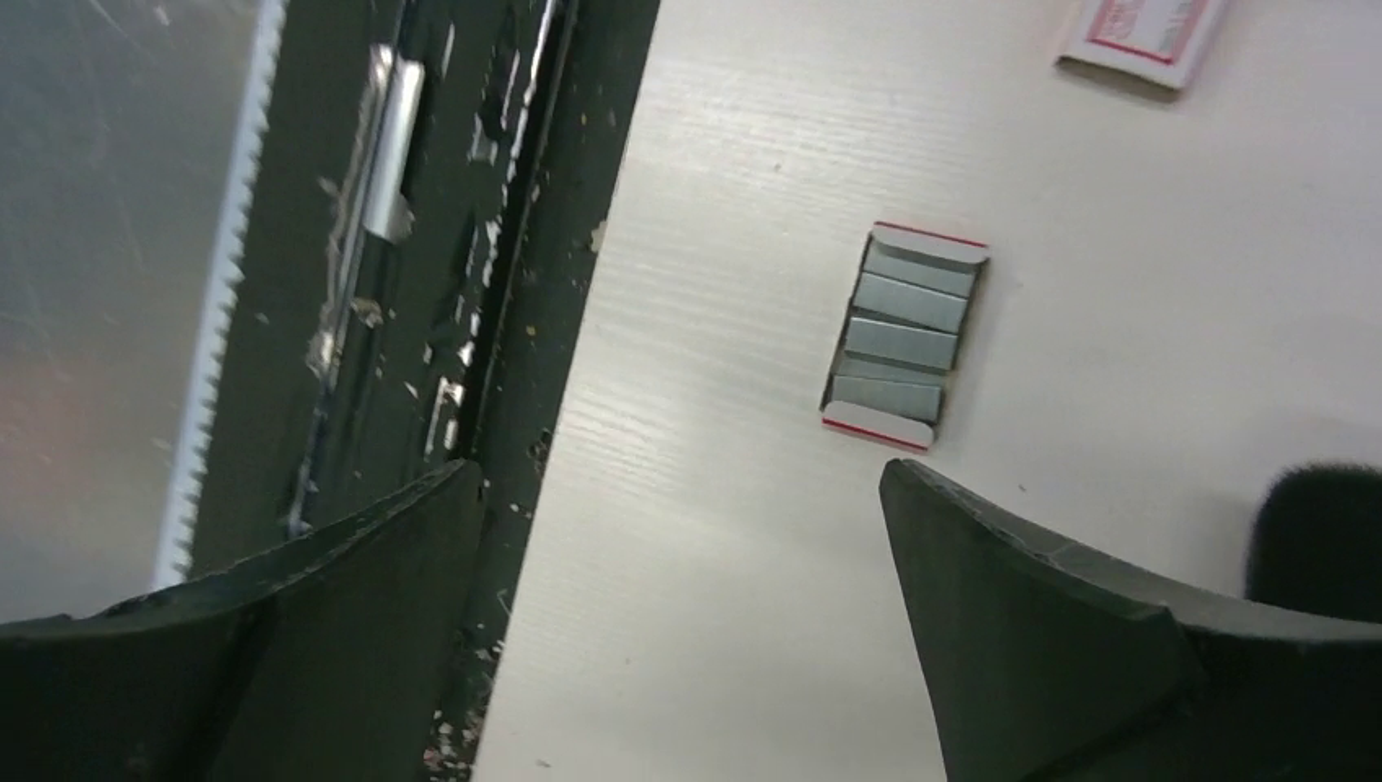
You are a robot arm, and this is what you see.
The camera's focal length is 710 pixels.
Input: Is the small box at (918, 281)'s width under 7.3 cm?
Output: Yes.
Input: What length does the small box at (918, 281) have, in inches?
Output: 2.9 in.
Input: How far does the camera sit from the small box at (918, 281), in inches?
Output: 9.6 in.
